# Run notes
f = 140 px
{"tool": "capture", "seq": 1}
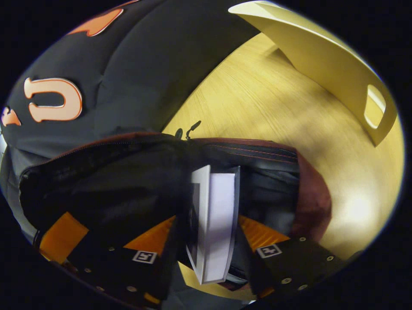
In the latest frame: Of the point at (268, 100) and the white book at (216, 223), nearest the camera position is the white book at (216, 223).
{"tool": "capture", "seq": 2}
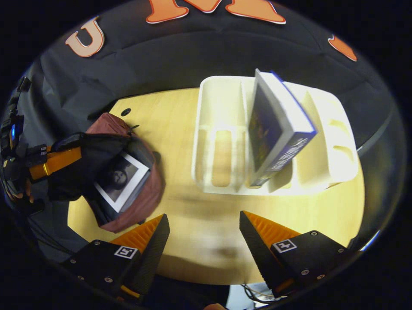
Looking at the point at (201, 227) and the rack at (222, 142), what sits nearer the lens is the point at (201, 227).
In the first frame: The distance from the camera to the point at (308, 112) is 171 millimetres.
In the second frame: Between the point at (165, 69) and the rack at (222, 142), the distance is 357 millimetres.
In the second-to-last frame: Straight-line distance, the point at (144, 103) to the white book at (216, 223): 451 millimetres.
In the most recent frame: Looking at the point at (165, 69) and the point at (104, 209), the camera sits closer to the point at (104, 209).
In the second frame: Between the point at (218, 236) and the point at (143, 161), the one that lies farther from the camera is the point at (143, 161).
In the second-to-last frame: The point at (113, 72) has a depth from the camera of 241 millimetres.
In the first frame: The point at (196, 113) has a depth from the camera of 403 millimetres.
